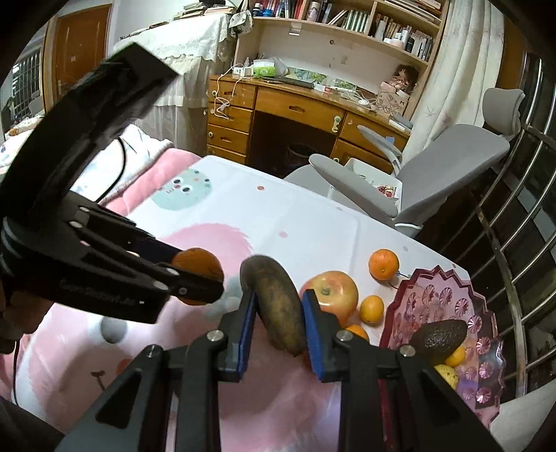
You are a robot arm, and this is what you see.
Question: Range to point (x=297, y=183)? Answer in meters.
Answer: 0.776 meters.

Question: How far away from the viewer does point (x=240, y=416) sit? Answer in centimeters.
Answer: 15.1 centimeters.

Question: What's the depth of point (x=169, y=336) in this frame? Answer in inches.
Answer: 7.4 inches.

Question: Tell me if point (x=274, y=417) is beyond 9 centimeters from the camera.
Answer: Yes.

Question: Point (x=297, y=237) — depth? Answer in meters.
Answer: 0.316 meters.

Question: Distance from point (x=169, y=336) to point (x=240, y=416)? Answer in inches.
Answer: 4.4 inches.

